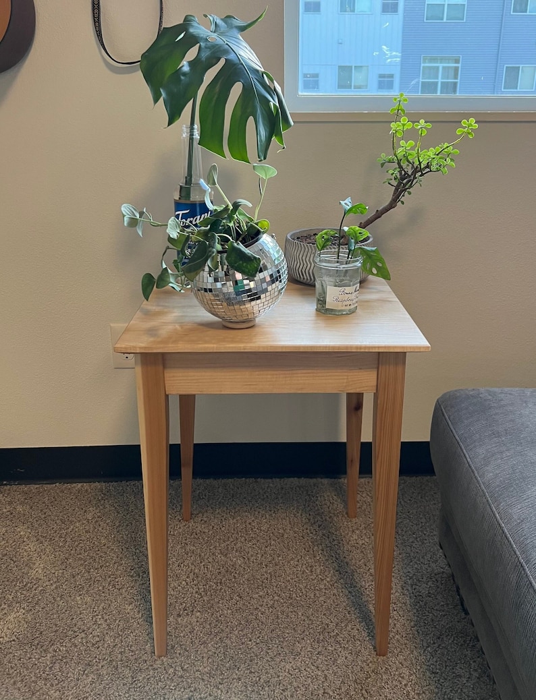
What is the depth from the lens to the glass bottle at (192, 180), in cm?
108.5
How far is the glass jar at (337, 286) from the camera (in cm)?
100.8
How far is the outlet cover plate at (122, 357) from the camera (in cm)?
147.1
